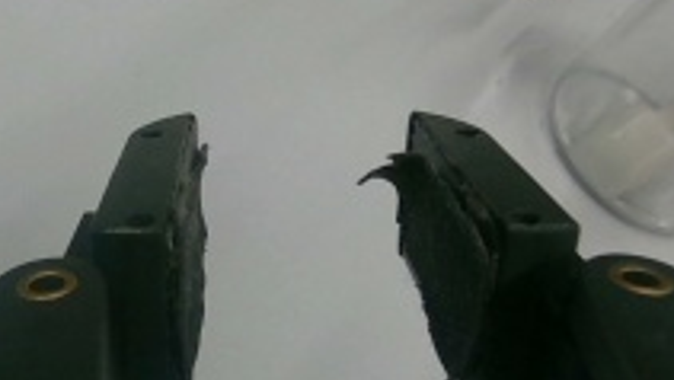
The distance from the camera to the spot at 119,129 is 20.1 centimetres.
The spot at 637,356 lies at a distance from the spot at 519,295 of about 1.7 centimetres.
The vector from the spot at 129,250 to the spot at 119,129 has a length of 13.4 centimetres.
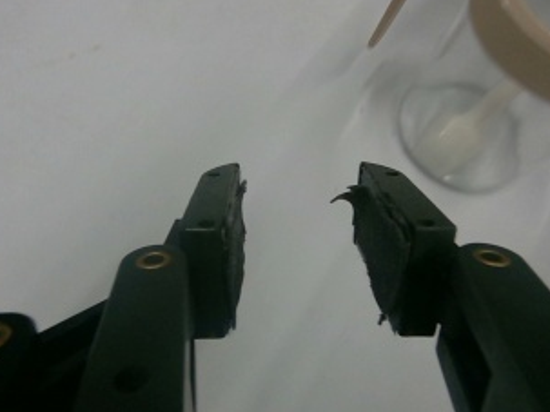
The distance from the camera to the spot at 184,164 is 20.2 centimetres.
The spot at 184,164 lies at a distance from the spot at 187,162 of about 0.2 centimetres.
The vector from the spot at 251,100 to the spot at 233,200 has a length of 14.1 centimetres.
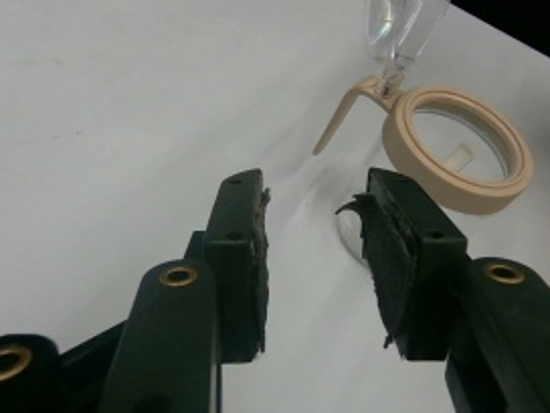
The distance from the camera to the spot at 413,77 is 42.7 centimetres.
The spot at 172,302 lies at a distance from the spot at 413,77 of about 41.4 centimetres.
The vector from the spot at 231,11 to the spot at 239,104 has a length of 12.9 centimetres.
